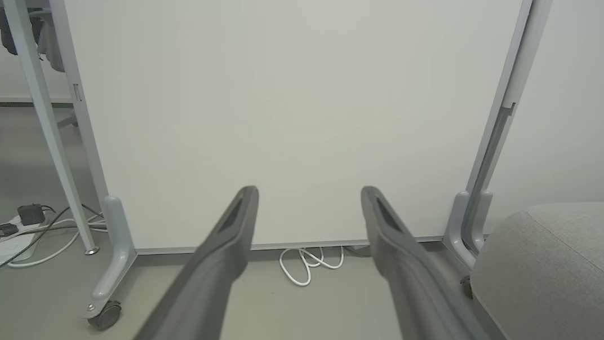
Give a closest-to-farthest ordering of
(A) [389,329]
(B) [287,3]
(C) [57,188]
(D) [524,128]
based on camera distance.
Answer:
(B) [287,3] → (A) [389,329] → (D) [524,128] → (C) [57,188]

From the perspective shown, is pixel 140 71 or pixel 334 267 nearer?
pixel 140 71

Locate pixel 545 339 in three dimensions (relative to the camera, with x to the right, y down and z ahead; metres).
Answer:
(0.403, 0.283, 0.411)

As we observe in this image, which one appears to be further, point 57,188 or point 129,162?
point 57,188

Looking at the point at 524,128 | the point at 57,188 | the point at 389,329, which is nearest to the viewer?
the point at 389,329

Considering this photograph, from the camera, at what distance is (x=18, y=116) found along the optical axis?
2.20m

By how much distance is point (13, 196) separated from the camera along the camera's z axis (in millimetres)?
1210

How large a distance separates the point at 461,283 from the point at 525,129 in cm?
47.4

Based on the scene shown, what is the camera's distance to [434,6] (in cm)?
58.4

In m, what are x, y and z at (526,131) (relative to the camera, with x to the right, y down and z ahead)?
(0.632, -0.110, 0.726)

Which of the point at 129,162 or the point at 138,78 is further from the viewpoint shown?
the point at 129,162

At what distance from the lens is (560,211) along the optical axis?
19.49 inches

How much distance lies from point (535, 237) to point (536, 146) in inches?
16.63

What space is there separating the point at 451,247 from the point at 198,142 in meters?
0.79

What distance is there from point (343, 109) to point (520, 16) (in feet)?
1.53

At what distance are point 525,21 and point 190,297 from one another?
0.86 m

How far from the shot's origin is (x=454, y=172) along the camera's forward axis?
0.76m

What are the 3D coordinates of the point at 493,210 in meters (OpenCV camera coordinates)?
(0.612, 0.128, 0.834)

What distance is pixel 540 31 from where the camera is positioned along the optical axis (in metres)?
0.61

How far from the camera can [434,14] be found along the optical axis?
590 mm

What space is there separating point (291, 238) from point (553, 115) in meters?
0.82

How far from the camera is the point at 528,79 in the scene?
2.183 ft

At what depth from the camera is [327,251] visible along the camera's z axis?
2.953 feet
